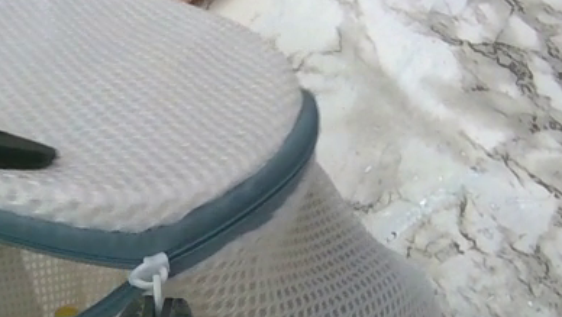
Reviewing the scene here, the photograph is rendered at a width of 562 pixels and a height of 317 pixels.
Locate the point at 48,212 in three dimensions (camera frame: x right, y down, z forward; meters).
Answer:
(-0.050, 0.011, 0.130)

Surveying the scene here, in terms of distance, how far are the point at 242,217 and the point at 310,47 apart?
0.822 feet

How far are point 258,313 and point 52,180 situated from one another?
2.68 inches

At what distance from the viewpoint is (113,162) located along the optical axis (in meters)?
0.151

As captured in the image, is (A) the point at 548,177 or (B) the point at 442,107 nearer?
(A) the point at 548,177

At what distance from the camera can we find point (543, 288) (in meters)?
0.289

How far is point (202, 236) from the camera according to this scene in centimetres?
14.9

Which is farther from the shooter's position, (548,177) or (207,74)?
(548,177)

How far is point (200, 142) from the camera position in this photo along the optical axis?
0.165 meters

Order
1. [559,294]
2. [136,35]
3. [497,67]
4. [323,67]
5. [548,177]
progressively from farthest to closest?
[323,67] > [497,67] > [548,177] > [559,294] > [136,35]

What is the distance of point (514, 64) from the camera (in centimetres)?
34.0

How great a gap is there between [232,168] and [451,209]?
0.612ft

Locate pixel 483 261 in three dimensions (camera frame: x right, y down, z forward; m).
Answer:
(0.092, 0.048, 0.303)

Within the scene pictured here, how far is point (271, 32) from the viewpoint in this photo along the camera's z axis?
410 mm

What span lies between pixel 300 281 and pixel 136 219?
0.063 metres

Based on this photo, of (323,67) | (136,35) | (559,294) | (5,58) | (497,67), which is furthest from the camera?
(323,67)

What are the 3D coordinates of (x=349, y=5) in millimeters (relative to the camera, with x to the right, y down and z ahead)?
(39, -90, 395)

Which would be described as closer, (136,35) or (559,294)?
(136,35)

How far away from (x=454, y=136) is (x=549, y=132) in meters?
0.042

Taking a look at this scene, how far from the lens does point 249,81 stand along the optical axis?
193 millimetres

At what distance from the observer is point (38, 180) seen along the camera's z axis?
5.40 inches

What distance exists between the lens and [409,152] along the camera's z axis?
340 mm

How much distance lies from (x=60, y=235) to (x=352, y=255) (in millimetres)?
107
